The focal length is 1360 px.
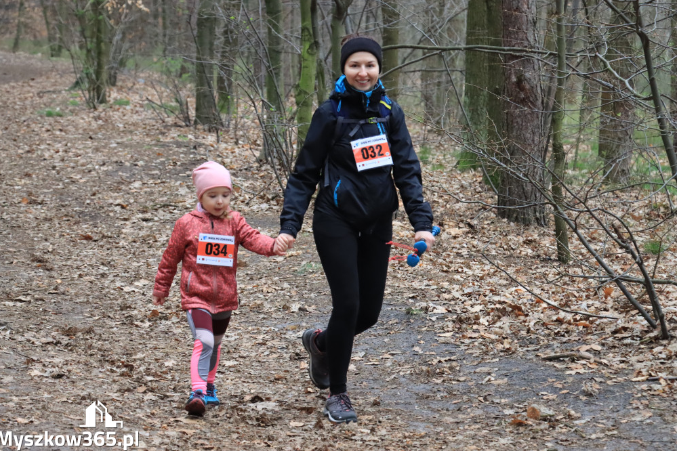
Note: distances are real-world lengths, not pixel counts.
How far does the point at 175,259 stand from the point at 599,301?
17.4ft

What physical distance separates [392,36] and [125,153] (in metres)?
5.75

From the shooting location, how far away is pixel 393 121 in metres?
7.92

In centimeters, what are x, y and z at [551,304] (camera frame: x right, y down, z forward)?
(153, 57, 979)

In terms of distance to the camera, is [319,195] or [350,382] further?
[350,382]

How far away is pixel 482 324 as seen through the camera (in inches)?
457

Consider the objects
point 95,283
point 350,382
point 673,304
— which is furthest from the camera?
point 95,283

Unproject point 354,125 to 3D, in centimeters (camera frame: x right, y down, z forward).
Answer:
(9, -57, 772)

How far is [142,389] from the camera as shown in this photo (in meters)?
8.91

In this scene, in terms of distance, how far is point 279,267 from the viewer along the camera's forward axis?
15999 mm

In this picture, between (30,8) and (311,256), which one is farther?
(30,8)

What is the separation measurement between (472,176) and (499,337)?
518 inches

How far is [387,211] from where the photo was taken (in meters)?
7.77

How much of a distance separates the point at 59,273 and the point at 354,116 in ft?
26.0

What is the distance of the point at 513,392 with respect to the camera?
28.9ft

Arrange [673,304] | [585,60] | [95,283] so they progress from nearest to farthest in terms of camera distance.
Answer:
[673,304] → [95,283] → [585,60]

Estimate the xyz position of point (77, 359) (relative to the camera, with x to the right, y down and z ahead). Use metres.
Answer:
(-1.89, 0.98, 9.86)

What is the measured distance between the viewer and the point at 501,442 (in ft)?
24.2

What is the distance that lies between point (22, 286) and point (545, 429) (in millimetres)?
7477

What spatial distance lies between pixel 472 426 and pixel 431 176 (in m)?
16.2

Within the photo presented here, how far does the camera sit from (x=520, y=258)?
52.7 feet

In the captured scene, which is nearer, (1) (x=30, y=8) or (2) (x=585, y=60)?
(2) (x=585, y=60)

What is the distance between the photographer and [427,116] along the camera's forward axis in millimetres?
17128
